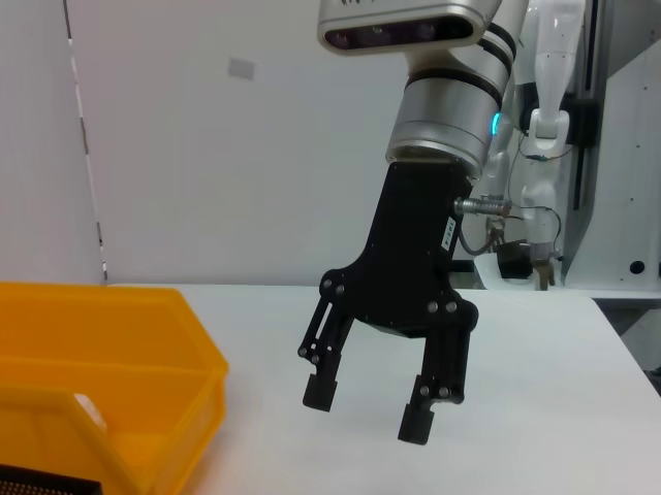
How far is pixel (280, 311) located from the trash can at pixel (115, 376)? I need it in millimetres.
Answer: 258 mm
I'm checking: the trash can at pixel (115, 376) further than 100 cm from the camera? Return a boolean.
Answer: false
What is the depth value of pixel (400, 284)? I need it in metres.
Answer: 0.34 m
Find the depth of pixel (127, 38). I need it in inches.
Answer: 28 in
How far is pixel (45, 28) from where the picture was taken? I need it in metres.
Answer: 0.68 m
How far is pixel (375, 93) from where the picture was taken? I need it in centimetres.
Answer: 72 cm
